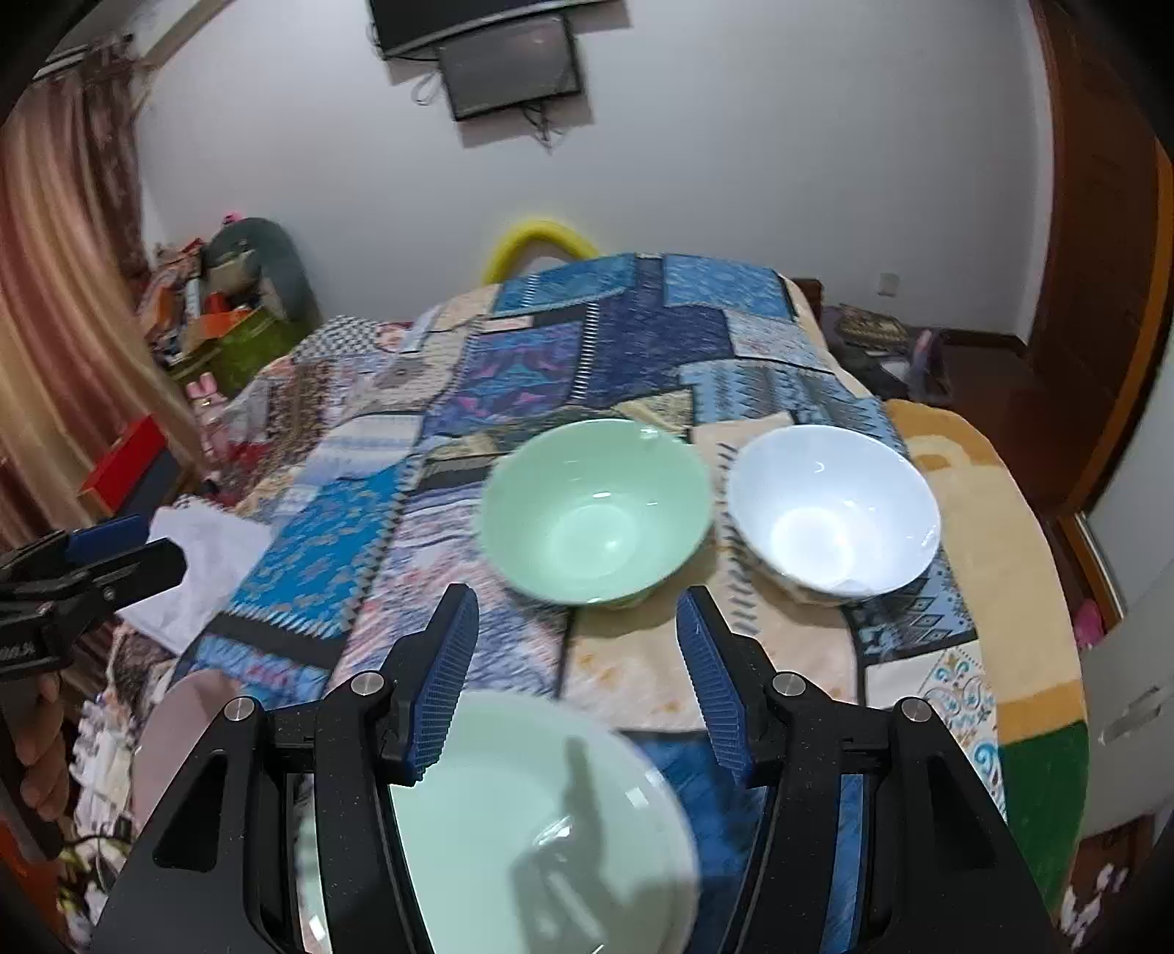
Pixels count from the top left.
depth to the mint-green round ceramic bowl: 13.0in
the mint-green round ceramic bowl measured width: 5.8in
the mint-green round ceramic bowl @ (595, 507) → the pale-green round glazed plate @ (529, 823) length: 8.6in
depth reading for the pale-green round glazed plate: 6.9in
